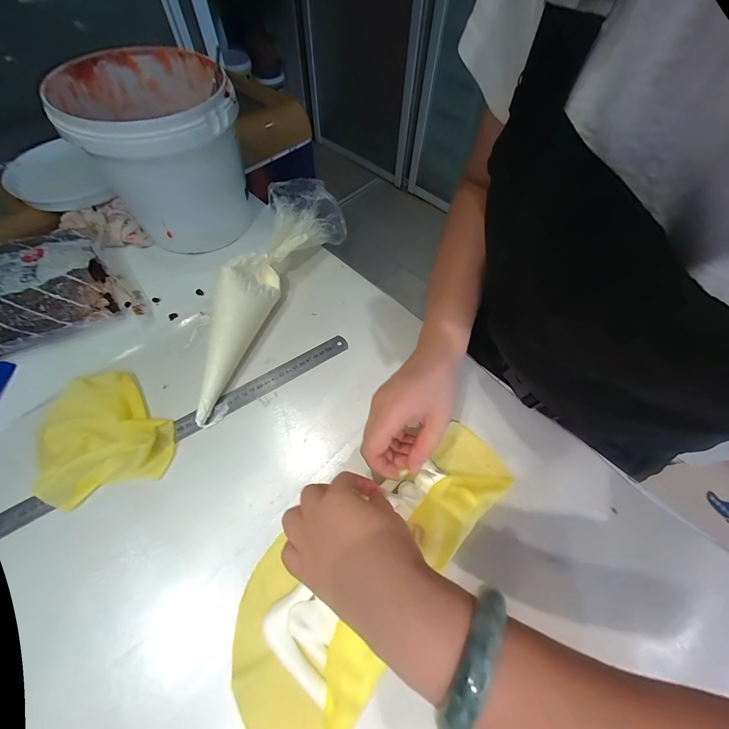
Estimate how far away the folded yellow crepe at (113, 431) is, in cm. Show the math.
Edge pixels: (35, 442), (176, 442)
Actual size ≈ 15.8 cm
Size in pixels = 176 - 35 = 141 px
Focal length ≈ 320 px
Depth = focal length * actual size / size in pixels = 320 * 15.8 / 141 = 35.9 cm
